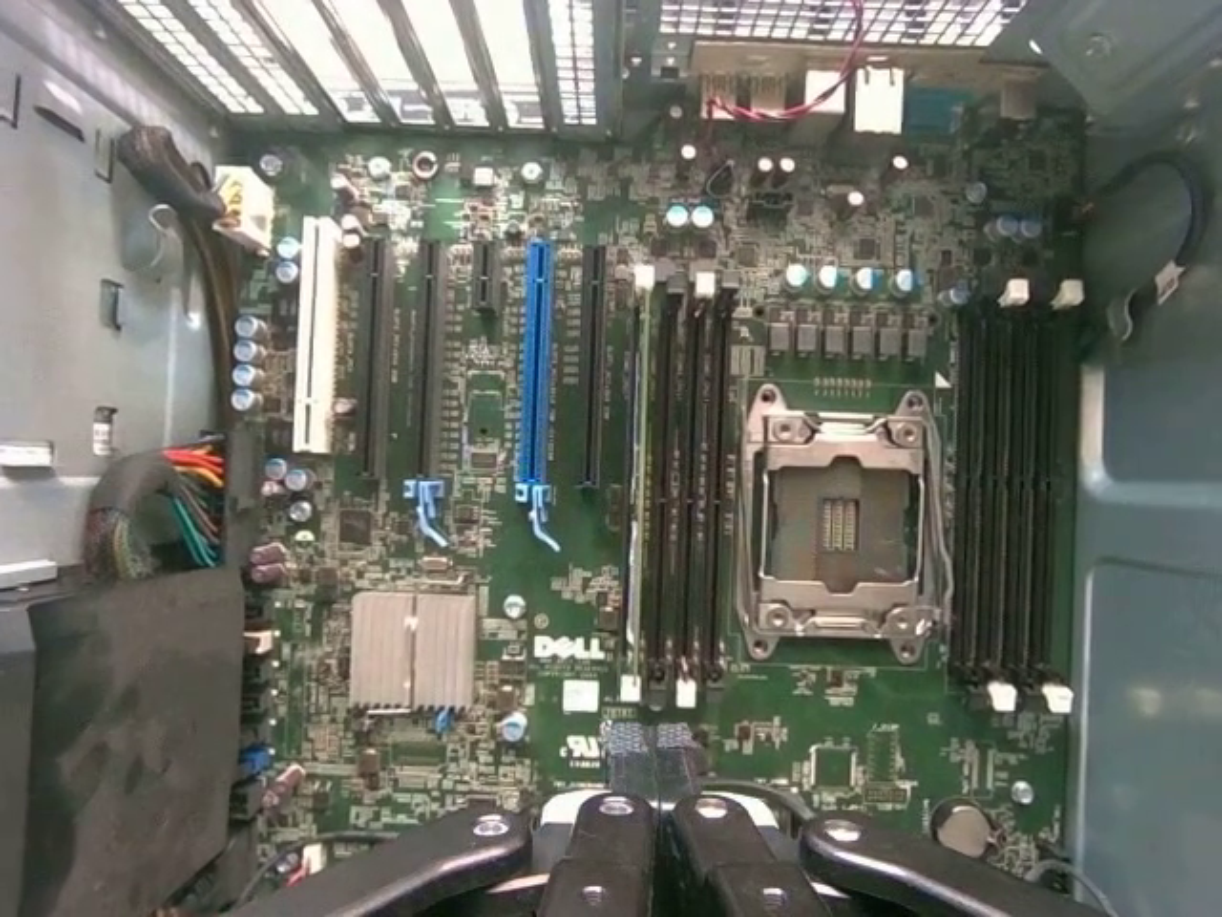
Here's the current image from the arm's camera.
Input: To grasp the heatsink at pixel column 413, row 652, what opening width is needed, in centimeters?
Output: My estimate is 4.6 cm.
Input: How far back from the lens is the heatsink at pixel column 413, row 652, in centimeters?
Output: The camera is 28.1 cm from the heatsink at pixel column 413, row 652.
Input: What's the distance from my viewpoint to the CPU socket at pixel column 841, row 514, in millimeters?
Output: 287 mm, roughly.
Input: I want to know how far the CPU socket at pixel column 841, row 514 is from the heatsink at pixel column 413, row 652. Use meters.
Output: It comes to 0.170 m.
